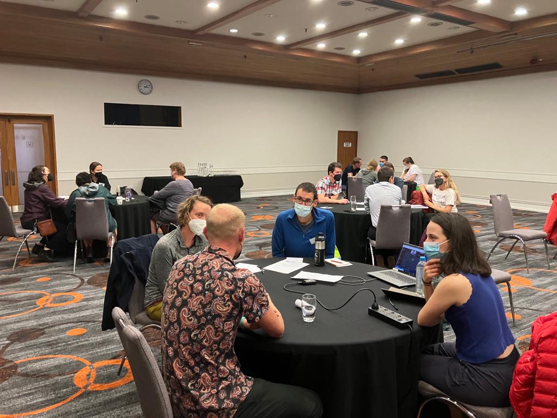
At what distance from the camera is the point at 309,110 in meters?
14.7

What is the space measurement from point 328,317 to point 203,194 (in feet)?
30.8

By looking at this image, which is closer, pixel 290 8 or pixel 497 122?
pixel 290 8

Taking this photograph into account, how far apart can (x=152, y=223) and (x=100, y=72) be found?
5.70 meters

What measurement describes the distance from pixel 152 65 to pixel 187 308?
10.5 m

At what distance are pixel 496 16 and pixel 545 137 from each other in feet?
13.4

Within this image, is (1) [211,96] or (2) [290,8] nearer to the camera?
(2) [290,8]

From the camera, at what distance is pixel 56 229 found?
6.01 metres

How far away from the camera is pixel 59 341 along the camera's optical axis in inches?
145

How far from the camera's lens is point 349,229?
18.8 feet

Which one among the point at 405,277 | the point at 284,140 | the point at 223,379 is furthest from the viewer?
the point at 284,140

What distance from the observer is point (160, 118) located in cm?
1184

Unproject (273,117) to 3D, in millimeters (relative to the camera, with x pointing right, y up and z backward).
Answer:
(-144, 2844, -13945)

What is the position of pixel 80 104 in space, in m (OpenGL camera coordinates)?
(-4.73, 2.50, -10.65)

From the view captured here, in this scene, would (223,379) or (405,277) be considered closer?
(223,379)

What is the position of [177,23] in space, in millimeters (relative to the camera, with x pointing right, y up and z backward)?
(-2028, 3713, -8930)

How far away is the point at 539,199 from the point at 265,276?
10.7m

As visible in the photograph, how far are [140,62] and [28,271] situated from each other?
6.77 m

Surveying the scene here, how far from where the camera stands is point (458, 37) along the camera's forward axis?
32.5 ft

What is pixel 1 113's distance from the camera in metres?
9.73

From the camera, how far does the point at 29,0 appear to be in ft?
24.8

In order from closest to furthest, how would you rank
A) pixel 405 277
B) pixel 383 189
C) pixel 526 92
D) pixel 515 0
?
pixel 405 277
pixel 383 189
pixel 515 0
pixel 526 92

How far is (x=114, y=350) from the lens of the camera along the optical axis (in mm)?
3535
